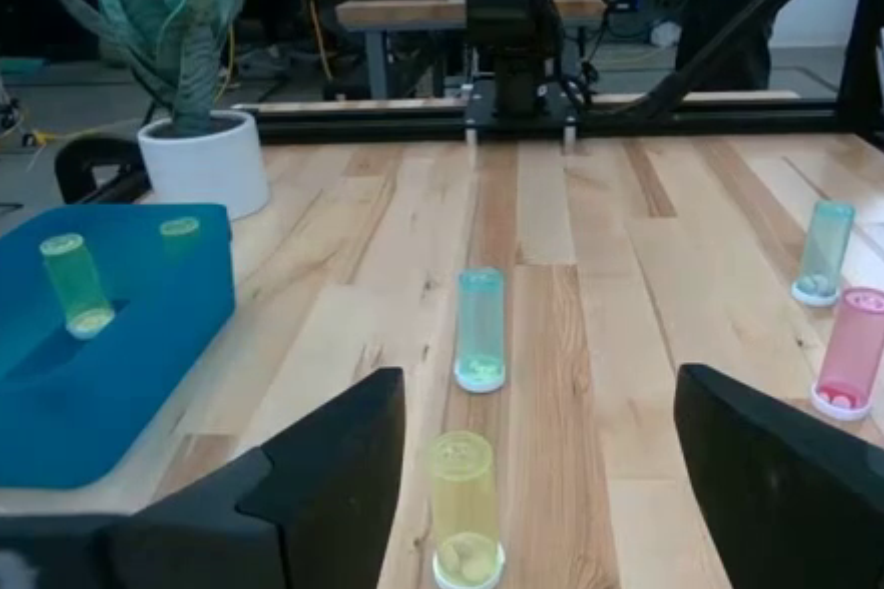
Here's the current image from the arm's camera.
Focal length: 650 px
Operator: Suppose I flip the picture like a mirror. Where does the yellow-green pill bottle at pixel (x=75, y=287) land relative to the pale yellow bottle at pixel (x=466, y=515): right or left?
A. right
B. left
Robot: A.
Operator: Suppose the lens is sharp at the distance of the yellow-green pill bottle at pixel (x=75, y=287). Is the pale yellow bottle at pixel (x=466, y=515) blurry from being behind the focus or in front of the focus?
A. behind the focus
B. in front of the focus
Robot: B.
Operator: If the arm reached for the image centre instead of the yellow-green pill bottle at pixel (x=75, y=287), which way would it be off from the yellow-green pill bottle at pixel (x=75, y=287), left or right?
A. left
B. right
Robot: B.
Operator: Subtracting the camera distance of the pale yellow bottle at pixel (x=466, y=515) from that of the yellow-green pill bottle at pixel (x=75, y=287), is the result negative or positive?
A. negative
B. positive
Robot: B.
